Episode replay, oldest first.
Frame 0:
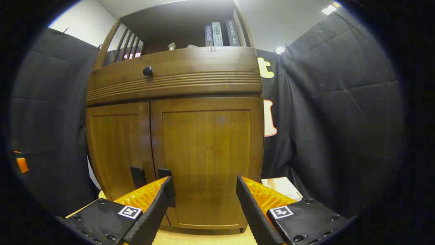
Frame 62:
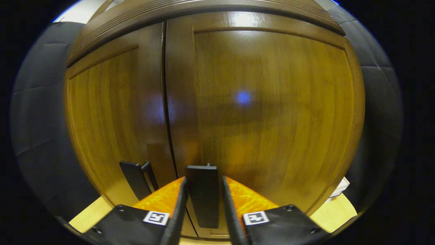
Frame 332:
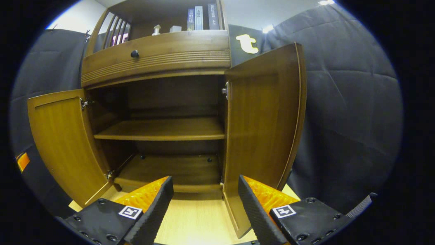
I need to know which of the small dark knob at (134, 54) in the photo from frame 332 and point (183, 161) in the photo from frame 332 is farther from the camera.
point (183, 161) in the photo from frame 332

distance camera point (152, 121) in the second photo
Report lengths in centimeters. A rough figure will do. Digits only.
13

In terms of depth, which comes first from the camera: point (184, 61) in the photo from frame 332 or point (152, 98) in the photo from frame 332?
point (184, 61) in the photo from frame 332

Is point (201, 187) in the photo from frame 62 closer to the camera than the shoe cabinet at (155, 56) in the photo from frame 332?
yes

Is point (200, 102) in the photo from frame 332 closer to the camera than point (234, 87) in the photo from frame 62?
no

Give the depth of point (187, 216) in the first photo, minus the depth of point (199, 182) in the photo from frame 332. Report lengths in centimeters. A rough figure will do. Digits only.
-20

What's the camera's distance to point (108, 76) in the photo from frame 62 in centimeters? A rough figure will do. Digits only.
11

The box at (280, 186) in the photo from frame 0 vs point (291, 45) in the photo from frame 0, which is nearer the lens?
box at (280, 186) in the photo from frame 0

